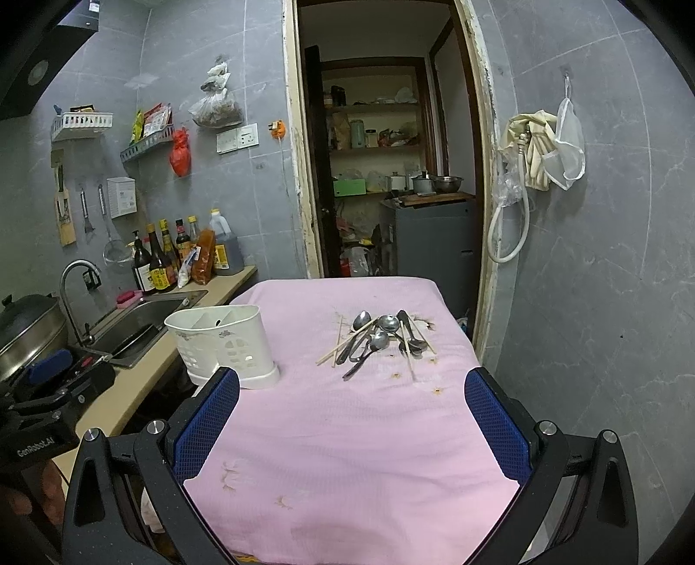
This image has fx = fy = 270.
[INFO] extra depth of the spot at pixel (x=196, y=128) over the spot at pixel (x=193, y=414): 0.70 metres
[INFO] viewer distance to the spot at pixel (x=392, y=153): 2.01 metres
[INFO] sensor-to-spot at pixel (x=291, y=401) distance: 0.37 metres
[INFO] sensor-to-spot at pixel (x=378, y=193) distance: 2.06 metres
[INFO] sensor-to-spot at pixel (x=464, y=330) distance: 1.28 metres
